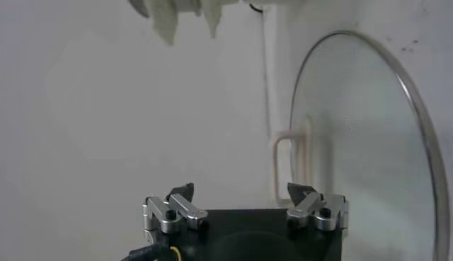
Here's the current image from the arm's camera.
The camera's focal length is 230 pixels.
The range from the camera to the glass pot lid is 20 cm.
